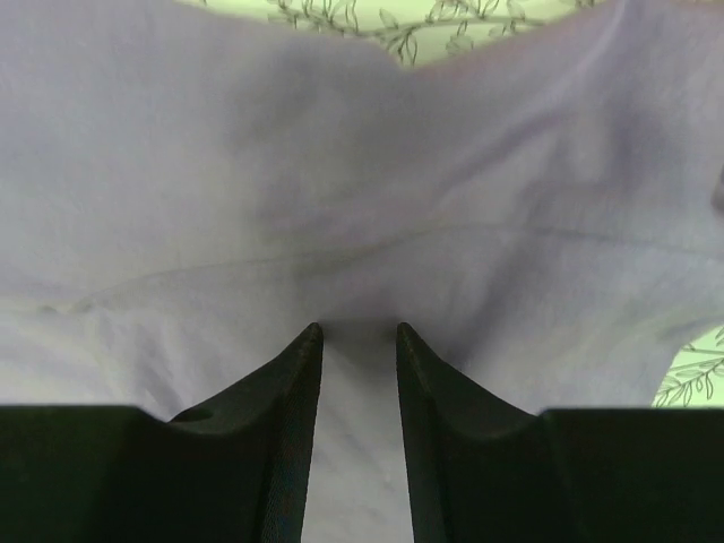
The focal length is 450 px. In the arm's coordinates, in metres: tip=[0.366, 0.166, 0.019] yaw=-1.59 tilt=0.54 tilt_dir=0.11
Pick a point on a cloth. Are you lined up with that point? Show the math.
Cloth: at (359, 328)
Spot straight below the gripper: (359, 330)
Gap right in the picture: about 0.000 m
Gap up in the picture: about 0.000 m
Picture right, in the arm's axes = (cos(yaw), sin(yaw)) = (cos(-1.59), sin(-1.59)) = (-0.019, -1.000)
Picture up, in the arm's axes = (-sin(yaw), cos(yaw)) = (1.000, -0.019)
Move = gap right * picture right + gap up * picture up = 0.000 * (-0.019, -1.000) + 0.000 * (1.000, -0.019) = (0.000, 0.000) m
Goal = tip + move = (0.366, 0.166) + (0.000, 0.000) = (0.366, 0.166) m
Length of the move = sqrt(0.000^2 + 0.000^2) = 0.000 m
Lined up (within 0.02 m)? 0.000 < 0.02, so yes
